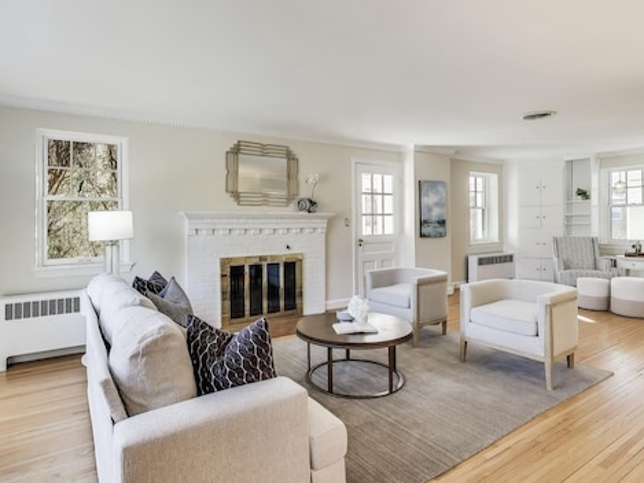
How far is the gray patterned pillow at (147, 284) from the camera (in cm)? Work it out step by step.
Edges: (132, 281), (167, 283)
Real span ≈ 26.9 cm
Span in pixels = √((167 - 132)² + (283 - 281)²) = 35 px
Focal length ≈ 400 px
Depth = focal length × real span / span in pixels = 400 × 26.9 / 35 = 307.4 cm
